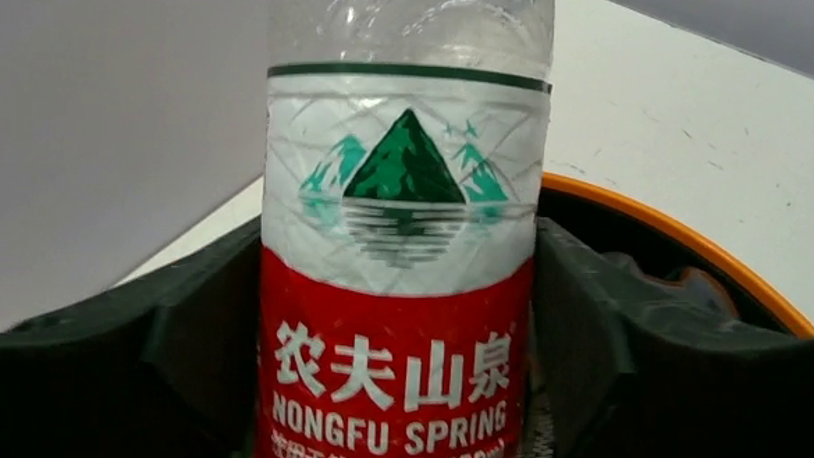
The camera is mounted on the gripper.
[request] How much lateral travel brings the tool tip in line with the bottle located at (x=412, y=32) in cm?
[reply] 0.3 right
[request] In the direction the gripper is pointing, how far off is the bottle in cm? Leave out the unit.
[reply] 0.6
